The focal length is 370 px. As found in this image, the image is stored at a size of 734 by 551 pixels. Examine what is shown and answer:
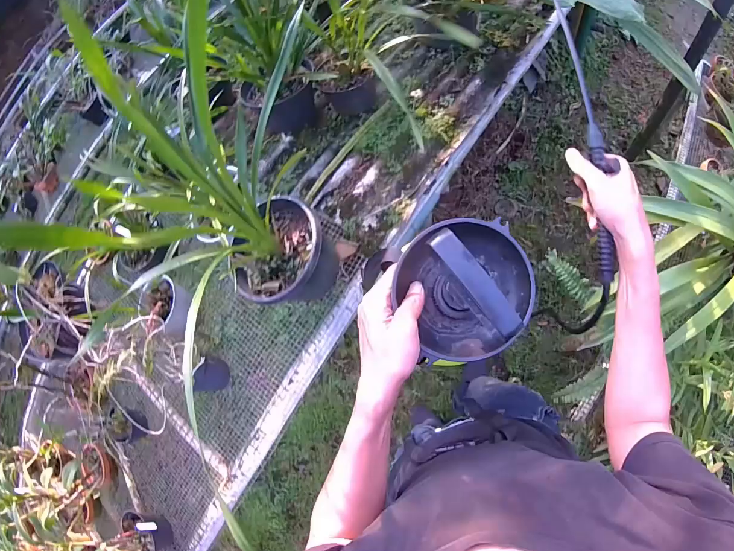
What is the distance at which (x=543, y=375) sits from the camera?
1345mm

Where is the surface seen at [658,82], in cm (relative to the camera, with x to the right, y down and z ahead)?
(164.0, -113.1, 142.5)

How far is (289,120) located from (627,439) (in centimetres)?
106.6

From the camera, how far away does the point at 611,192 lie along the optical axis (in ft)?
1.00

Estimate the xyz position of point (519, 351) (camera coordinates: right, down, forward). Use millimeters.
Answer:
(594, 306, 1363)

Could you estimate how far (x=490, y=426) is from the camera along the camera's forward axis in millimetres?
474

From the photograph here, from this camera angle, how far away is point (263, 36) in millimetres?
648

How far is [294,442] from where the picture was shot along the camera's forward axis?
1.40 m

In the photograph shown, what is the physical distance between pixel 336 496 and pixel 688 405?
636 millimetres

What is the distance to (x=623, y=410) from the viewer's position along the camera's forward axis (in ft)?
1.04

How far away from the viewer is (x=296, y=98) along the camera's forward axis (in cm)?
99.9

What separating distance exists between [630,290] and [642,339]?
56mm

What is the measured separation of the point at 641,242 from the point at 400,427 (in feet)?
4.25

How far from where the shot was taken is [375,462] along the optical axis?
14.49 inches

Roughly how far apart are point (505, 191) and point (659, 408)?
4.149 feet

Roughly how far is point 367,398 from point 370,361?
0.04 meters

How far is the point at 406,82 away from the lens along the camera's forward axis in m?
0.95

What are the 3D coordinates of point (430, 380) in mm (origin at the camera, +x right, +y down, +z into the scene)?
(236, 407, 1384)
